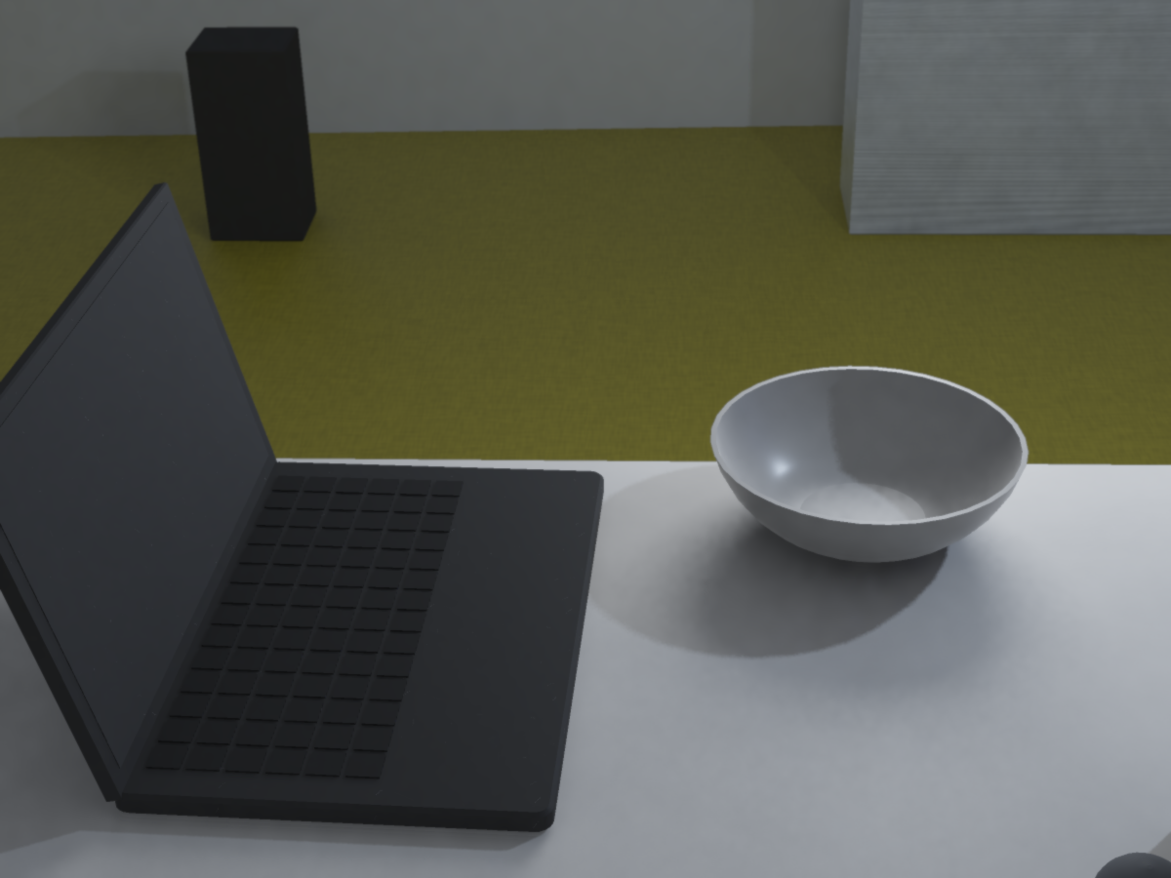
how far away is the bowl at (868, 460) from the camera in this shot
Give it in mm. Tell me briefly. -> The camera is 1072 millimeters from the bowl at (868, 460).
Which is the far one, the laptop at (274, 580) or the spot at pixel (667, 179)? Tell me briefly. -> Looks like the spot at pixel (667, 179).
Assess if the spot at pixel (898, 361) is at a larger distance from the camera than the spot at pixel (468, 92). -> No.
depth from camera for the spot at pixel (807, 432)
Give it in mm. Tell me briefly. -> 1075 millimeters, roughly.
which is deeper the spot at pixel (439, 682) or the spot at pixel (954, 403)
Tell me briefly. -> Probably the spot at pixel (954, 403).
How far is the spot at pixel (354, 526) from me, looking through this camera (mm)? Tell me briefly. -> Looks like 1016 millimeters.
Estimate the real-world distance between the laptop at (274, 580) and the bowl at (868, 460). Give it in mm. Tell me briefly. -> Just about 359 millimeters.
